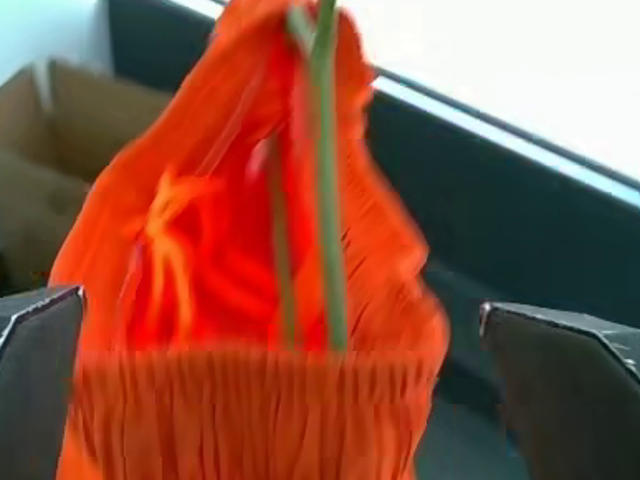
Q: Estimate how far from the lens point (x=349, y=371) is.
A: It's 12.2 centimeters away.
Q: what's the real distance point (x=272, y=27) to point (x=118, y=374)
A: I'd say 9.4 centimeters.
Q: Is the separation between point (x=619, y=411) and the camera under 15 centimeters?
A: Yes
